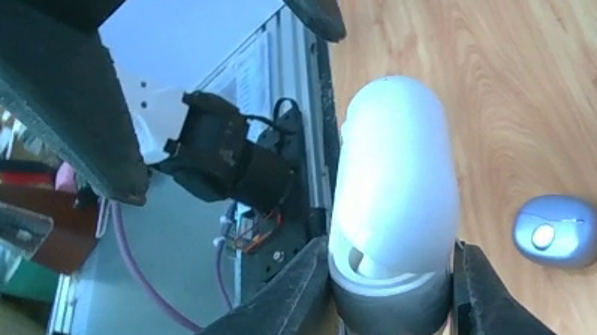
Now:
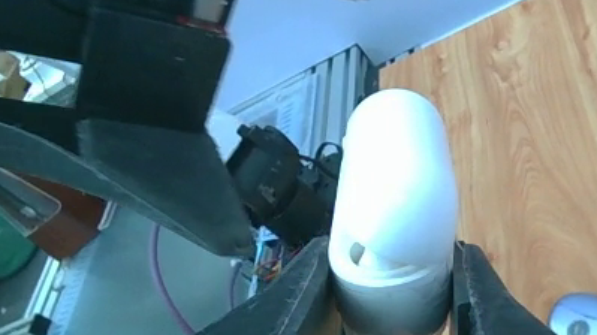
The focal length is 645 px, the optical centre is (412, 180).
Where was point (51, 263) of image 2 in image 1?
[63, 280]
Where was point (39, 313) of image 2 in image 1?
[58, 329]
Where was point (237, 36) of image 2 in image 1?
[175, 12]
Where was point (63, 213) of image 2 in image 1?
[58, 228]
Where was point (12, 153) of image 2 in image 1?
moved
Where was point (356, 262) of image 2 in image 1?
moved
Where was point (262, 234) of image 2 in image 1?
[237, 205]
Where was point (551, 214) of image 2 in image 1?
[507, 119]
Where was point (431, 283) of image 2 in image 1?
moved
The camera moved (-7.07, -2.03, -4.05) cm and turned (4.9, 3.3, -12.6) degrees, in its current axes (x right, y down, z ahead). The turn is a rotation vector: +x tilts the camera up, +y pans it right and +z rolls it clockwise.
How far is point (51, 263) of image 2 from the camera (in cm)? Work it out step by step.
Same point in image 1: (63, 280)
Lens distortion: small
Without the rotation = (63, 280) rotated by (-4.9, -3.3, 12.6) degrees = (-12, 254)
Shift in x = -12 - 51 = -63 px
Pixels from centre = -12 - 412 = -424 px
Depth = (focal length · move right - pixels from centre · move ahead) / shift = (645 · (-7.07) - (-424) · (-4.05)) / (-63) = (-4560.15 - 1717.2) / (-63) = -6277.35 / (-63) = 99.6 cm
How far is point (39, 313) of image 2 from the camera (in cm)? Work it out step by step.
Same point in image 1: (58, 329)
Lens distortion: small
Without the rotation = (58, 329) rotated by (-4.9, -3.3, 12.6) degrees = (-31, 304)
Shift in x = -31 - 39 = -70 px
Pixels from centre = -31 - 412 = -443 px
Depth = (focal length · move right - pixels from centre · move ahead) / shift = (645 · (-7.07) - (-443) · (-4.05)) / (-70) = (-4560.15 - 1794.15) / (-70) = -6354.3 / (-70) = 90.8 cm
